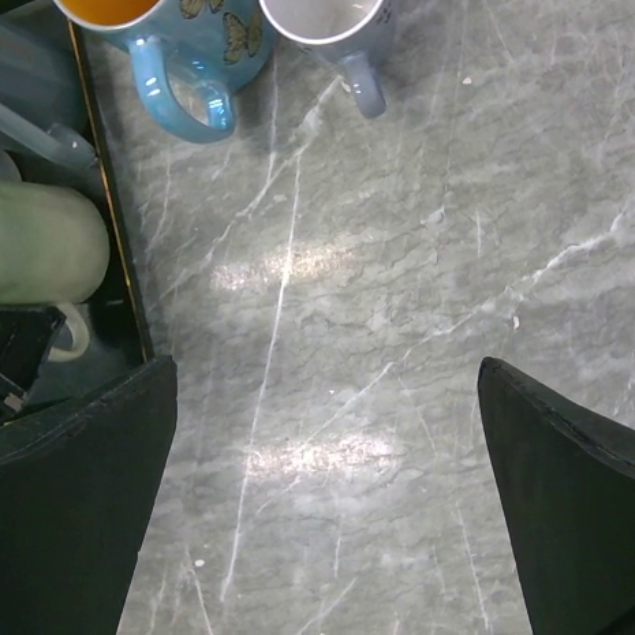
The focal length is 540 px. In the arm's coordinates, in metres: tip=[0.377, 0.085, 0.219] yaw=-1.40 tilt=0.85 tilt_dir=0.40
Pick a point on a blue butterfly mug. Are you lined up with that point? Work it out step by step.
Blue butterfly mug: at (165, 34)
Where the gripper would land if lowered straight down: (421, 317)
Error right in the picture ≈ -0.116 m
Error up in the picture ≈ 0.148 m
Picture right, in the arm's axes = (cos(yaw), sin(yaw)) = (cos(-1.40), sin(-1.40)) = (0.170, -0.985)
Picture up, in the arm's axes = (-sin(yaw), cos(yaw)) = (0.985, 0.170)
Move = error right × picture right + error up × picture up = -0.116 × (0.170, -0.985) + 0.148 × (0.985, 0.170) = (0.126, 0.139) m
New position = tip + move = (0.377, 0.085) + (0.126, 0.139) = (0.503, 0.224) m
Distance to move = √(0.126² + 0.139²) = 0.188 m
Lined up (within 0.02 m)? 0.188 ≥ 0.02, so no
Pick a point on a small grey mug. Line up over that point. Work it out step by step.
Small grey mug: at (322, 14)
Where the gripper would land if lowered straight down: (421, 317)
Error right in the picture ≈ -0.058 m
Error up in the picture ≈ 0.188 m
Picture right, in the arm's axes = (cos(yaw), sin(yaw)) = (cos(-1.40), sin(-1.40)) = (0.170, -0.985)
Picture up, in the arm's axes = (-sin(yaw), cos(yaw)) = (0.985, 0.170)
Move = error right × picture right + error up × picture up = -0.058 × (0.170, -0.985) + 0.188 × (0.985, 0.170) = (0.175, 0.089) m
New position = tip + move = (0.377, 0.085) + (0.175, 0.089) = (0.552, 0.174) m
Distance to move = √(0.175² + 0.089²) = 0.196 m
Lined up before moving (within 0.02 m)? 0.196 ≥ 0.02, so no
